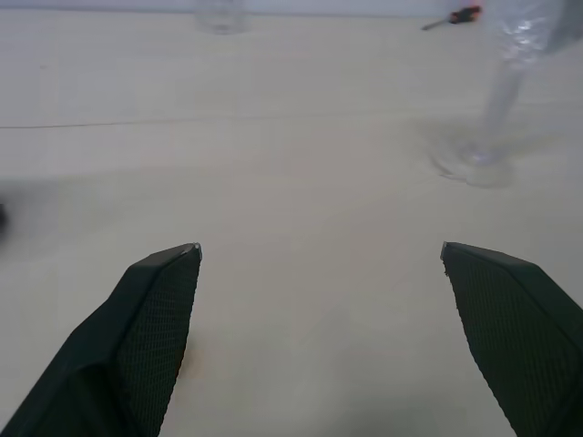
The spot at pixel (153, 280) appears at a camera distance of 7.1 centimeters.
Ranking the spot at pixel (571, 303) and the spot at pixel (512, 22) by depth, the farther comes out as the spot at pixel (512, 22).
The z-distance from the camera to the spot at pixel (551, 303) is 6.5 centimeters.
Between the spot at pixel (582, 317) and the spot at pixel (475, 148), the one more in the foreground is the spot at pixel (582, 317).
